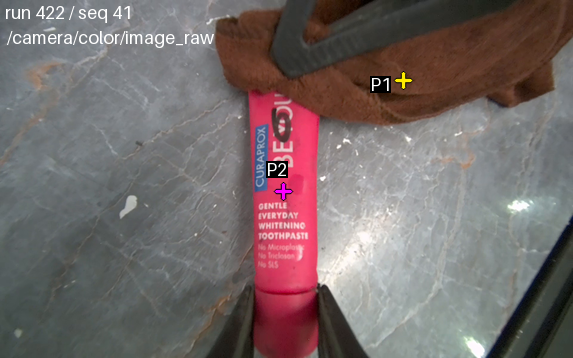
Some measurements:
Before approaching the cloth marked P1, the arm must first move 56 mm to the right and 85 mm up.
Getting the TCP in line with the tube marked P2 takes 0 mm to the left and 44 mm up.
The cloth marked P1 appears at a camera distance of 96 mm.
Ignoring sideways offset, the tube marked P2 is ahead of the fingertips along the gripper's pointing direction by 14 mm.
